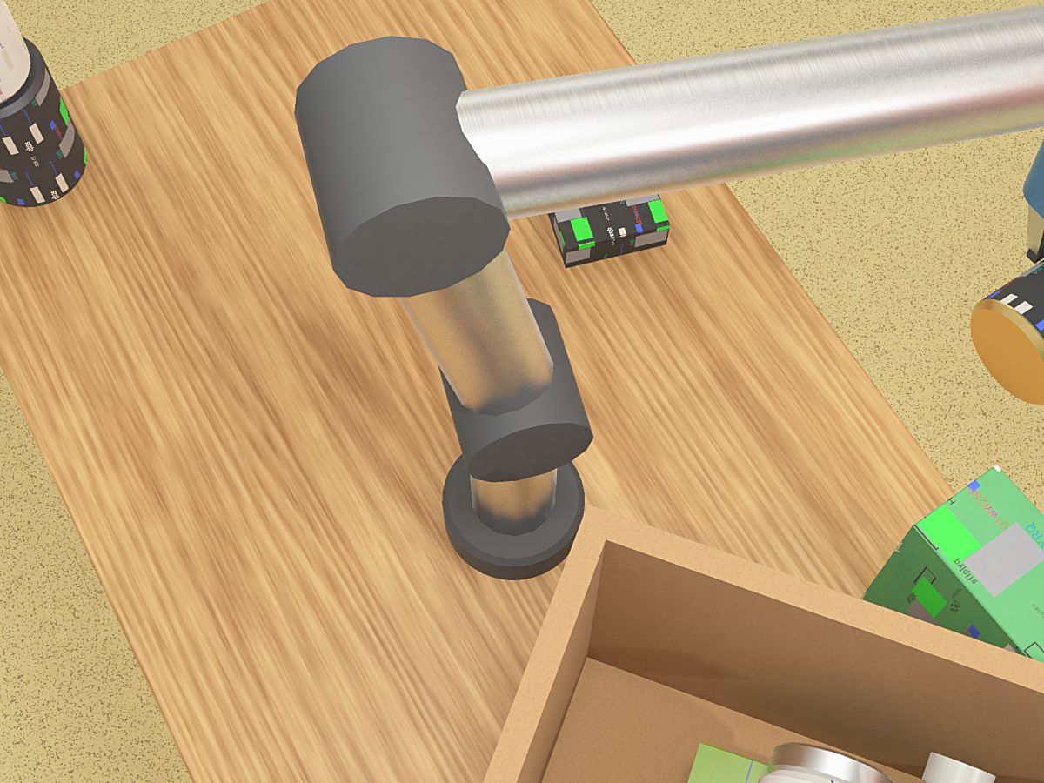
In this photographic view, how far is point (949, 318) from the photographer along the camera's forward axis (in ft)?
5.652

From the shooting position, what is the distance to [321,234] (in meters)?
1.028

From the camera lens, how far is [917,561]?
774 mm

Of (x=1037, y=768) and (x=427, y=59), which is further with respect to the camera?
(x=1037, y=768)

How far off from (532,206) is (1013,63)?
0.208 meters

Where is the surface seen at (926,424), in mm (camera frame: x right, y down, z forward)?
(462, 37, 1665)

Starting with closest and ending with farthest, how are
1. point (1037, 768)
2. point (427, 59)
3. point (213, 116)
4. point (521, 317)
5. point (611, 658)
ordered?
1. point (427, 59)
2. point (521, 317)
3. point (1037, 768)
4. point (611, 658)
5. point (213, 116)

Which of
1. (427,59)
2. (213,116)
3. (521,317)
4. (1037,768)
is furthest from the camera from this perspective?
(213,116)

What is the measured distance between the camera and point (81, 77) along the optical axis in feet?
6.137

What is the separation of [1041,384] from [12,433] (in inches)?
47.13

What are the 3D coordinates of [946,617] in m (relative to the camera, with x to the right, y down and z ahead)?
(0.228, 0.121, 0.782)

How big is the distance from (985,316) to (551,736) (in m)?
0.357

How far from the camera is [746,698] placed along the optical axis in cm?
84.9

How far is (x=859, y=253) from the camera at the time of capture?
1.761m

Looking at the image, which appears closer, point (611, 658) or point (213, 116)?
point (611, 658)

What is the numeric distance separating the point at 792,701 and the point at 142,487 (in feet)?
1.421

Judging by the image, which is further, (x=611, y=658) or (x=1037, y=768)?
(x=611, y=658)

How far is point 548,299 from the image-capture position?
1.006 m

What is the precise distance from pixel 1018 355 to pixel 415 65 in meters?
0.470

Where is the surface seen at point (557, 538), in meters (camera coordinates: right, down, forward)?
(0.022, 0.090, 0.895)

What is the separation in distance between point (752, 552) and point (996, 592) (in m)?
0.211

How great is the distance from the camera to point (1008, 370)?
2.885 ft

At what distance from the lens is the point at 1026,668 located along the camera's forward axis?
26.50 inches
